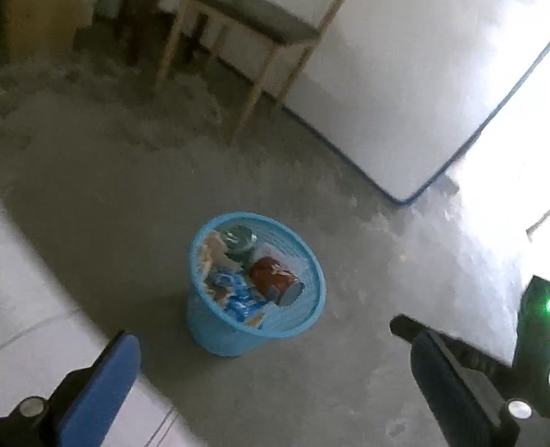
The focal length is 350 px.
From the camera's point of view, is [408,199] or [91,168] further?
[408,199]

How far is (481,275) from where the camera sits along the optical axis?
143.6 cm

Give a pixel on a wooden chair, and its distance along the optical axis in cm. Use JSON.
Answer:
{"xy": [271, 14], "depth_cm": 98.0}

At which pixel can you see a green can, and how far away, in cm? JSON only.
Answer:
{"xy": [239, 237], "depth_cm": 64.5}

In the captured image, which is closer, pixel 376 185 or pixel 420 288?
pixel 420 288

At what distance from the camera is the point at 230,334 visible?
0.56 meters

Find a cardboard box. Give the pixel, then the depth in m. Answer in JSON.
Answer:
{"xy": [42, 20], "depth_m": 0.905}

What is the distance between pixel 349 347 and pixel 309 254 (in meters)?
0.34

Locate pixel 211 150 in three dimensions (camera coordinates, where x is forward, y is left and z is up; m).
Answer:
(1.089, 0.202, 0.237)

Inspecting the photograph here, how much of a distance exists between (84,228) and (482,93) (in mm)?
1356

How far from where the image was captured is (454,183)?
6.340 ft

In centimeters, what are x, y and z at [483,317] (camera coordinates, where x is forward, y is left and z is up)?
(123.5, -88.0, -38.4)

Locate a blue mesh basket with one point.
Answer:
[226, 331]

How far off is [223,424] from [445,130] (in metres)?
1.23

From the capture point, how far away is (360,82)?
1261mm

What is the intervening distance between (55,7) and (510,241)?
272.7 cm

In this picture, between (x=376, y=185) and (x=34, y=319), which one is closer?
(x=34, y=319)

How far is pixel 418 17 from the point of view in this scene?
1.05 metres

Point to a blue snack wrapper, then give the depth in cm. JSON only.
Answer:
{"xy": [232, 297], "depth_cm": 55.8}

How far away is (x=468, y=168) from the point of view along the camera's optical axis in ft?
6.70

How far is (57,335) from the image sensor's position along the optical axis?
17.8 centimetres

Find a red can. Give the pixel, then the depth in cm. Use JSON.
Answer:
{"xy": [271, 274], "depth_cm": 63.4}

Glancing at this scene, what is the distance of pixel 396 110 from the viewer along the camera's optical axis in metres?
1.24
